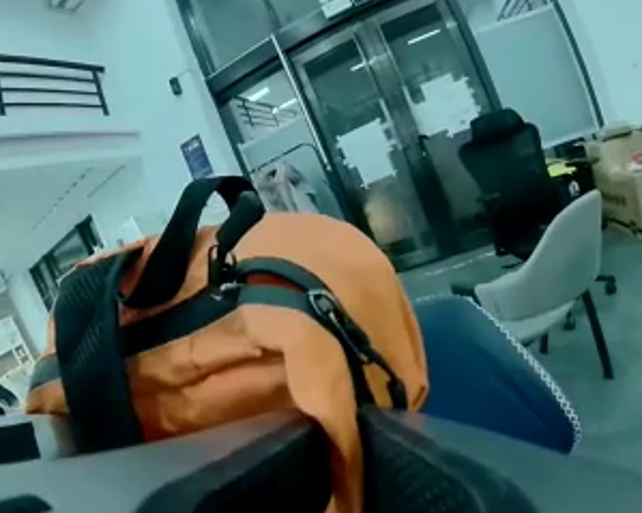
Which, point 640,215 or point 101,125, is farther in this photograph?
point 101,125

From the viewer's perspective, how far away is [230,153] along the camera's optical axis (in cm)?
340.8

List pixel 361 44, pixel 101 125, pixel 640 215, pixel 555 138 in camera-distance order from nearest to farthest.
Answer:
1. pixel 640 215
2. pixel 555 138
3. pixel 361 44
4. pixel 101 125

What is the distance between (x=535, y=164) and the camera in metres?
1.65

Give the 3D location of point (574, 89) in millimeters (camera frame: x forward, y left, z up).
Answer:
(2247, -2280, 1534)

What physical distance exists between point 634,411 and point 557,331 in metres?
0.63

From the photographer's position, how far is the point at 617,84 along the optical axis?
1.81 meters

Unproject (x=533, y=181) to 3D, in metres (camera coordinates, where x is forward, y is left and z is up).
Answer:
(1.647, -1.240, 0.442)

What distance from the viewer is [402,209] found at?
3.06m

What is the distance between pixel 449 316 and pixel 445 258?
2815 millimetres

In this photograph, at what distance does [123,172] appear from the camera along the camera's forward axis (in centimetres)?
373.0

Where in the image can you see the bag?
(235, 325)

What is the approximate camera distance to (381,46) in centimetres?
270.3

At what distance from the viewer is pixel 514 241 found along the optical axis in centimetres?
152.9

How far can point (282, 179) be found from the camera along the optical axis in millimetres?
2901

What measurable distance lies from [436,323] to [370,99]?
2.93 meters

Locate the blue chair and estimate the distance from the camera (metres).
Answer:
[501, 368], 0.382 metres

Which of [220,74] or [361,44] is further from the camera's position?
[220,74]

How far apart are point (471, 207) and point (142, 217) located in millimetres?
3464
